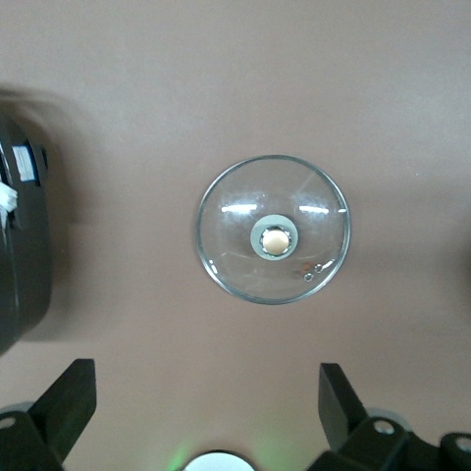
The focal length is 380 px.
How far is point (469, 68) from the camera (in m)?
0.54
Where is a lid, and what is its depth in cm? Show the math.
Location: (273, 228)
Edge pixels: (196, 229), (349, 229)
Apparent size = 349 - 196 = 153 px
Real size ≈ 24.1 cm
Distance from the camera = focal length * real size / apparent size = 380 * 24.1 / 153 = 59.9 cm
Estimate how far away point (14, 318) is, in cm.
48.9
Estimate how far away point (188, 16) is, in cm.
53.3
